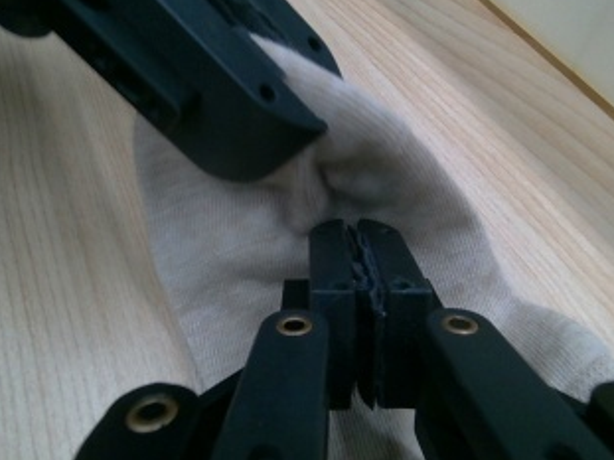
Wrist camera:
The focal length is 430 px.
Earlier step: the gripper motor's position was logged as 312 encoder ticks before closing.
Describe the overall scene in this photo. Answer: A piece of pale, knitted fabric lies on a light wood-grain surface. Black gripper jaws reach in from the bottom of the view, and another black mechanical part extends over the cloth from the upper left.
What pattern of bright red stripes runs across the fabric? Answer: None; the fabric is plain and pale.
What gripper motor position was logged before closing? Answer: 312 encoder ticks
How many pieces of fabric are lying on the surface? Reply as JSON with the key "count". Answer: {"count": 1}
Depth estimate for the sock at pixel column 222, row 235, please. Tell me briefly. Answer: Maybe 0.094 m.
